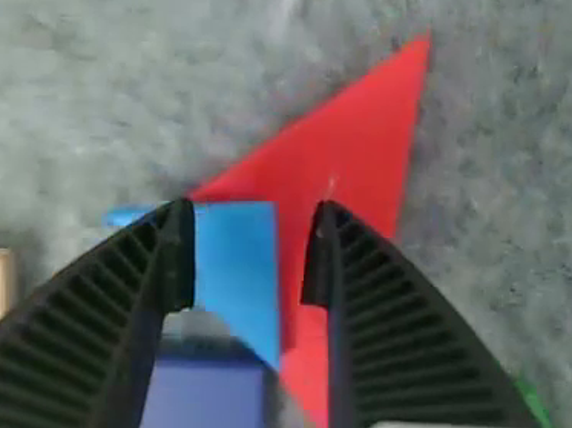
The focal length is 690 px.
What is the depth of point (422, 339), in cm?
9.4
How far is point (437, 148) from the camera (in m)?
0.161
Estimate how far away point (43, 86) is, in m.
0.162
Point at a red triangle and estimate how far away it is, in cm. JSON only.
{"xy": [344, 154], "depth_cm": 15.8}
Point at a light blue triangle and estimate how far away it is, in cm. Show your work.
Location: (235, 230)
Opposite edges: (237, 203), (237, 335)
Apparent size = 335 - 203 = 132 px
Actual size: about 2.9 cm
Depth = focal length * actual size / apparent size = 690 * 2.9 / 132 = 15.2 cm
